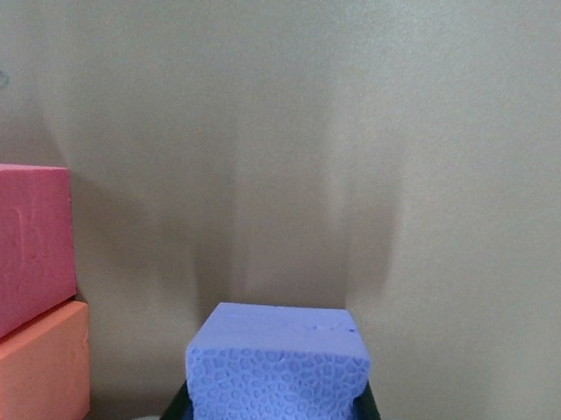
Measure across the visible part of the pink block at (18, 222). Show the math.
True span ≈ 5.9 cm
Edges: (18, 166), (18, 325)
Span in pixels = 325 - 166 = 159 px
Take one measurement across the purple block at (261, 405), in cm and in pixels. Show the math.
True span ≈ 5.4 cm
Edges: (193, 403), (352, 408)
Span in pixels = √((352 - 193)² + (408 - 403)²) = 159 px
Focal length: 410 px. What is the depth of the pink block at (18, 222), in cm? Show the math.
Distance = focal length × true span / span in pixels = 410 × 5.9 / 159 = 15.2 cm
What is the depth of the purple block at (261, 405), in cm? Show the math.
Distance = focal length × true span / span in pixels = 410 × 5.4 / 159 = 13.9 cm
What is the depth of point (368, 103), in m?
0.173
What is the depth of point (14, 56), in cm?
17.0
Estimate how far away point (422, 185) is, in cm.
18.0
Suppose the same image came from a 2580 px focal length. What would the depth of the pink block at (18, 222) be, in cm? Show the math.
Distance = focal length × true span / span in pixels = 2580 × 5.9 / 159 = 95.7 cm
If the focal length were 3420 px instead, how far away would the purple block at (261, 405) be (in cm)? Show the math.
Distance = focal length × true span / span in pixels = 3420 × 5.4 / 159 = 116.2 cm
